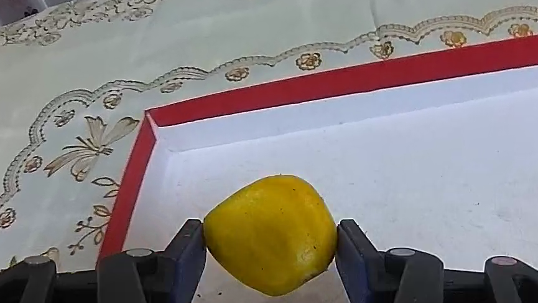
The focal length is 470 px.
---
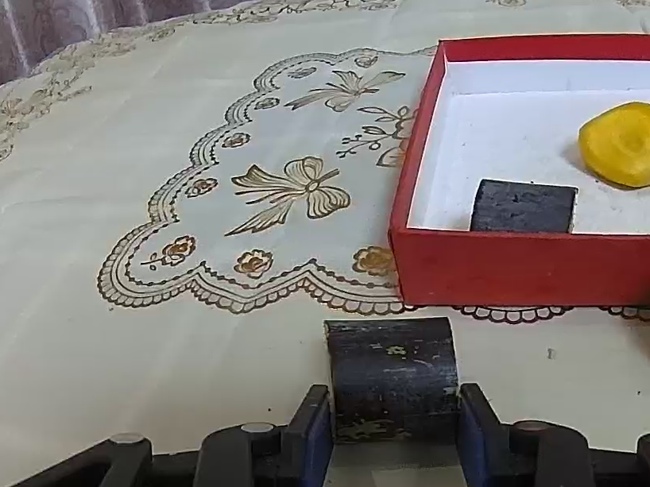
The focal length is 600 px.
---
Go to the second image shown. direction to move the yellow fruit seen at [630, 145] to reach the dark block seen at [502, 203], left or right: left
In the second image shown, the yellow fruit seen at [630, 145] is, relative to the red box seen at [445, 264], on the right.
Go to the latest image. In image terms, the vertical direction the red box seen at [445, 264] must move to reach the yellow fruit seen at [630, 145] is up.
